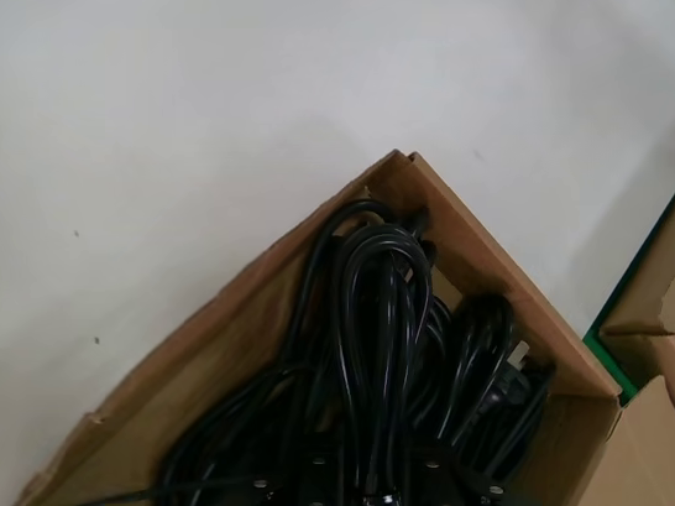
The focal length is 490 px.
(1) How far away does the spot at pixel (x=109, y=236) sit from the point where this was shot? Answer in a sentence.
Solution: From the lens, the spot at pixel (x=109, y=236) is about 24.0 cm away.
(2) Which of these two is further from the camera: the spot at pixel (x=345, y=192), the spot at pixel (x=649, y=413)? Answer in a sentence.
Solution: Seen from the camera, of the spot at pixel (x=345, y=192) and the spot at pixel (x=649, y=413) the further one is the spot at pixel (x=649, y=413).
(3) When you look at this photo, can you tell me which of the two, the spot at pixel (x=283, y=42) or the spot at pixel (x=136, y=479), is positioned farther away from the camera that took it? Answer in a sentence.
Solution: Between the spot at pixel (x=136, y=479) and the spot at pixel (x=283, y=42), the one that lies farther from the camera is the spot at pixel (x=283, y=42).
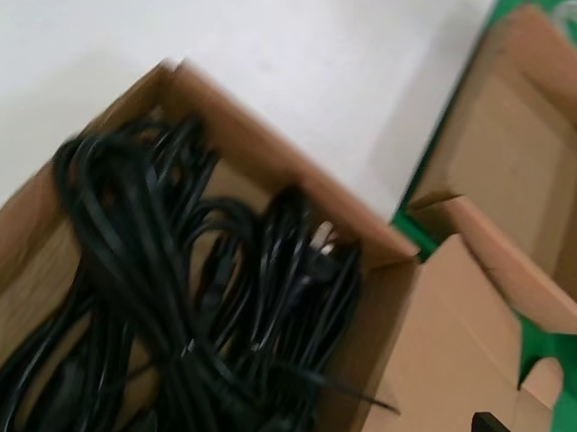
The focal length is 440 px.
(4) How far away does the spot at pixel (x=353, y=90) sit from the point where this was shot? Answer in a sentence.
Solution: From the lens, the spot at pixel (x=353, y=90) is about 35.4 cm away.
(5) Which of these two is further from the camera: the spot at pixel (x=72, y=340), the spot at pixel (x=145, y=309)? Answer in a sentence.
Solution: Seen from the camera, of the spot at pixel (x=72, y=340) and the spot at pixel (x=145, y=309) the further one is the spot at pixel (x=72, y=340).
(6) When you look at this photo, can you tell me which of the two, the spot at pixel (x=314, y=388) or the spot at pixel (x=311, y=146), is positioned farther away from the camera that took it? Answer in a sentence.
Solution: Between the spot at pixel (x=311, y=146) and the spot at pixel (x=314, y=388), the one that lies farther from the camera is the spot at pixel (x=311, y=146).
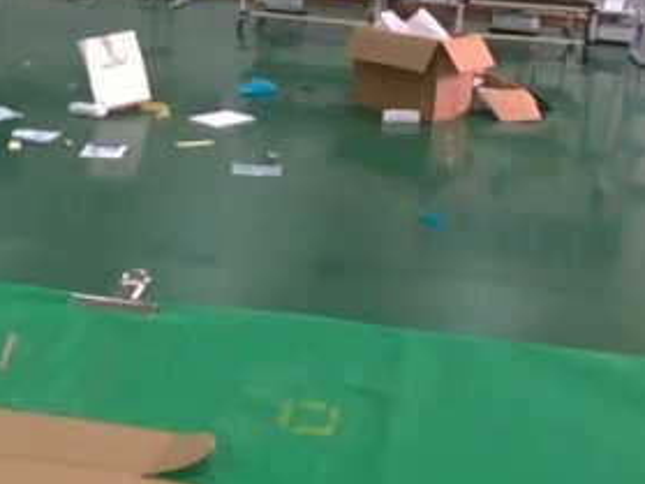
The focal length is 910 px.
(7) How far away does the spot at pixel (x=119, y=186) sit from the point where this was shot? Answer in a sentence.
Solution: From the lens, the spot at pixel (x=119, y=186) is about 340.8 cm away.
(8) Which of these two is further from the camera: the spot at pixel (x=223, y=54), the spot at pixel (x=144, y=357)? Answer in a sentence.
Solution: Seen from the camera, of the spot at pixel (x=223, y=54) and the spot at pixel (x=144, y=357) the further one is the spot at pixel (x=223, y=54).
(9) When you look at this photo, can you tell me which of the two, the spot at pixel (x=354, y=411) or the spot at pixel (x=271, y=174), is positioned farther away from the camera that took it? Answer in a sentence.
Solution: Between the spot at pixel (x=271, y=174) and the spot at pixel (x=354, y=411), the one that lies farther from the camera is the spot at pixel (x=271, y=174).
